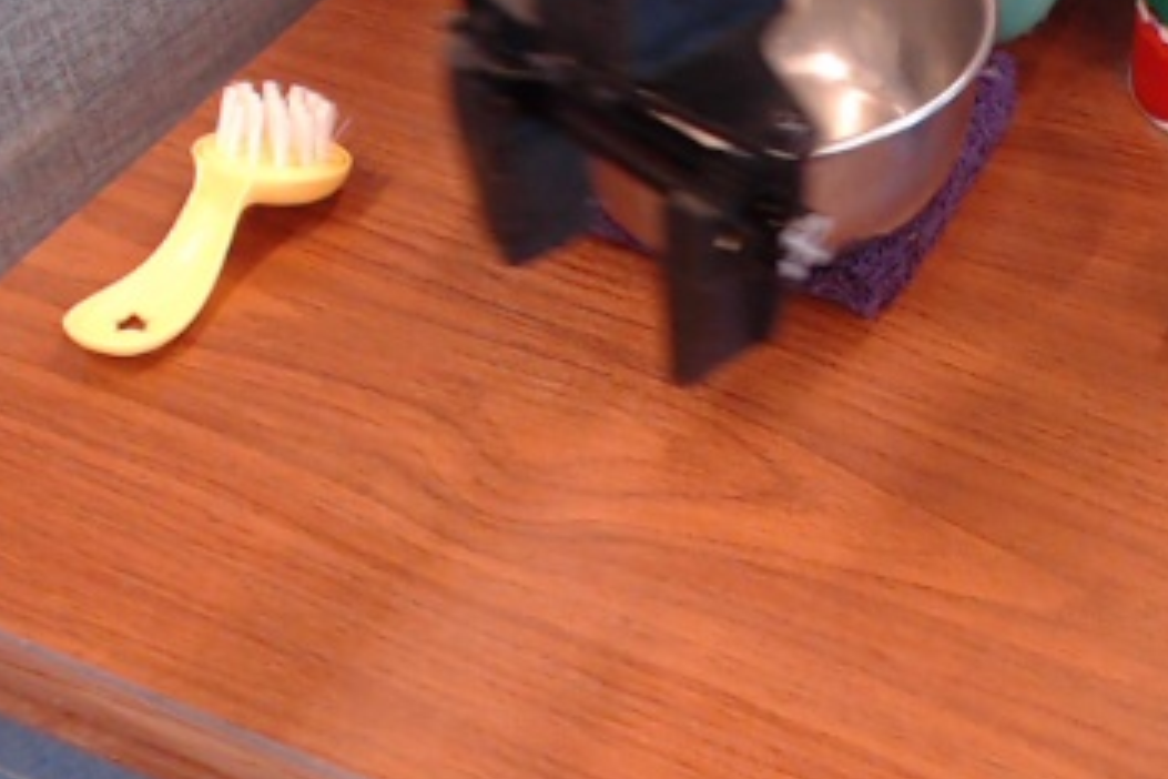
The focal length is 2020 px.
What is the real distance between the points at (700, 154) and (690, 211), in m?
0.019
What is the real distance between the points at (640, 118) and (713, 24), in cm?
2.5
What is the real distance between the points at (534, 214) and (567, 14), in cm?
6.8
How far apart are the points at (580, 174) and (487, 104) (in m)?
0.036
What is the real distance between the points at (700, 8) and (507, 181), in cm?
6.8
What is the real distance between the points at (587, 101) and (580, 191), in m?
0.045
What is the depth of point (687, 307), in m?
0.392
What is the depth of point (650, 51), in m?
0.377
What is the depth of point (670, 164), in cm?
38.9
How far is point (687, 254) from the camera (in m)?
0.382
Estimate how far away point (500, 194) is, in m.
0.426
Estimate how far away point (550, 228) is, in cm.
44.3
